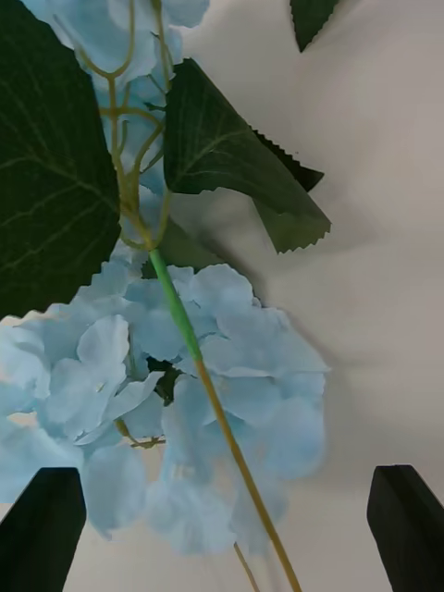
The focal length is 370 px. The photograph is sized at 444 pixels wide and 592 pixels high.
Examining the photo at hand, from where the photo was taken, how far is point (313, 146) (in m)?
0.160

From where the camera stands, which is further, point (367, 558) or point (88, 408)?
point (367, 558)

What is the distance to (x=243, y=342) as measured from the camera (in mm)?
155

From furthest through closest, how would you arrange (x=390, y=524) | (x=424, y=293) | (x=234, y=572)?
1. (x=234, y=572)
2. (x=424, y=293)
3. (x=390, y=524)

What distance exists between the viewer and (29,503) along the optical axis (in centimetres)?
8.4

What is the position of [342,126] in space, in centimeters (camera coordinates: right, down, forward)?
(5.3, -7.2, 15.3)

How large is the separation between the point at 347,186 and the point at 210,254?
72mm

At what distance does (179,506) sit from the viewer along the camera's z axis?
0.445ft

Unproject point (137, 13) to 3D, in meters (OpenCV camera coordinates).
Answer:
(-0.025, -0.089, 0.112)

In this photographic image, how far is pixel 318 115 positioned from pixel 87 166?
0.106m

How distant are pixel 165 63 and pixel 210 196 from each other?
71 millimetres

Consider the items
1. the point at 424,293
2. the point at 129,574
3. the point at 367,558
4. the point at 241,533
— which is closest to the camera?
the point at 241,533

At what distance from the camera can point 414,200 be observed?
0.147 metres

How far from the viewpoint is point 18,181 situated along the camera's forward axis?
0.087 meters

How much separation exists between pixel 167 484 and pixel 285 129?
15.7 cm

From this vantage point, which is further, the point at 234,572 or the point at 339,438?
the point at 234,572

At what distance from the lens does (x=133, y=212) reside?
13.6 centimetres

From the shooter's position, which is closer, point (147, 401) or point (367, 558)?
point (147, 401)

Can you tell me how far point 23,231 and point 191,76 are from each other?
3.51 inches

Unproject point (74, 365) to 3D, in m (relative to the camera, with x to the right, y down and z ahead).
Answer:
(-0.059, 0.028, 0.151)

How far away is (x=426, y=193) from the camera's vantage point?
0.145 metres

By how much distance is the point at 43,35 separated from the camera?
0.096 meters

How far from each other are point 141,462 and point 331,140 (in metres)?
0.157
